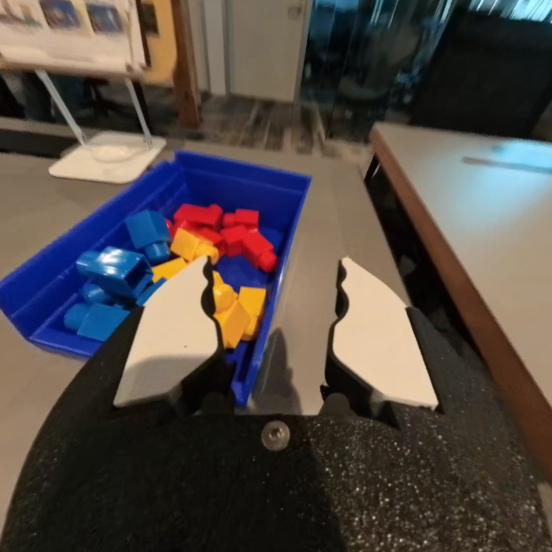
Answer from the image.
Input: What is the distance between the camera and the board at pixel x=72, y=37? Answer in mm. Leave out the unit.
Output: 374
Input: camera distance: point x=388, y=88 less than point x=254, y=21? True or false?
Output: true
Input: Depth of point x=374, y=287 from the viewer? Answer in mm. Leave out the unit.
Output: 98
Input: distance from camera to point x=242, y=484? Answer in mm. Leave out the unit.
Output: 42
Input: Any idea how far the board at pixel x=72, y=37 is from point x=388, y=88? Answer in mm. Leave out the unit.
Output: 2820
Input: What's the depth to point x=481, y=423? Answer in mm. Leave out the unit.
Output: 54
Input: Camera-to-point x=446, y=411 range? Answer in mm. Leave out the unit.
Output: 56
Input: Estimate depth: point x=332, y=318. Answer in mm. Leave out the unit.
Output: 309
